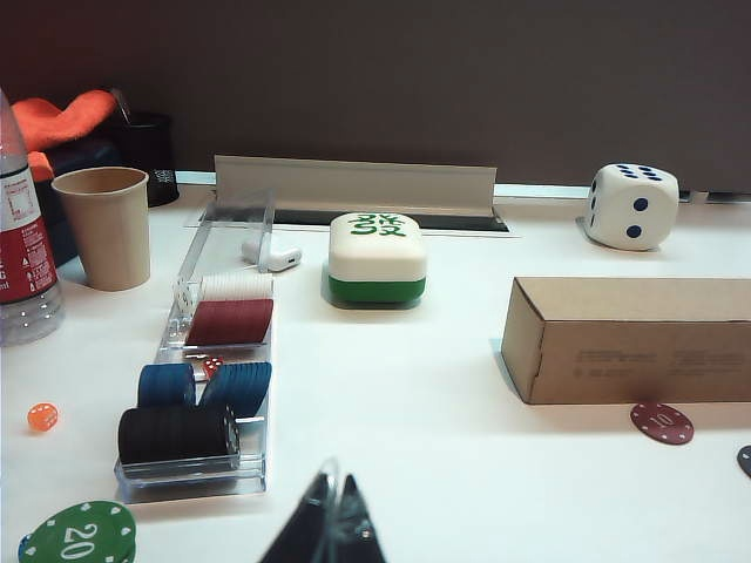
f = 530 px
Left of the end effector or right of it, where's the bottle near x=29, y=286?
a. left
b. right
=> a. left
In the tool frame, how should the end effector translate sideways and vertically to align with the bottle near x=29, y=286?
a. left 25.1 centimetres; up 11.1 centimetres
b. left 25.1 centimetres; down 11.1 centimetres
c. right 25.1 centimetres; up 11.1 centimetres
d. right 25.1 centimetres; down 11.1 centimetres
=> b. left 25.1 centimetres; down 11.1 centimetres
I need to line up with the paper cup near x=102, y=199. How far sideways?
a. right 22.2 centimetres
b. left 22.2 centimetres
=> b. left 22.2 centimetres
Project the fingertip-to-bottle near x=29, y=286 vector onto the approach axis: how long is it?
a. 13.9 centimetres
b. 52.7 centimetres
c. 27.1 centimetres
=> c. 27.1 centimetres
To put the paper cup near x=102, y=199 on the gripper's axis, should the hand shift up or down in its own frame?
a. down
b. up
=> a. down
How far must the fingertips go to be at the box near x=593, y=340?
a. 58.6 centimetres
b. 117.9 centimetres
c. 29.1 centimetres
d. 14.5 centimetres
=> c. 29.1 centimetres
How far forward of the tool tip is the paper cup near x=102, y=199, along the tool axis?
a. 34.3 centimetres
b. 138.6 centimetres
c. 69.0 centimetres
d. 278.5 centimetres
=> a. 34.3 centimetres
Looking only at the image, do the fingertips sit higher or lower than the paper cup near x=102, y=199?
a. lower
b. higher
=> a. lower
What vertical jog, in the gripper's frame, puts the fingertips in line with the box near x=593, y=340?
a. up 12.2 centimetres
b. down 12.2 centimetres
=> b. down 12.2 centimetres
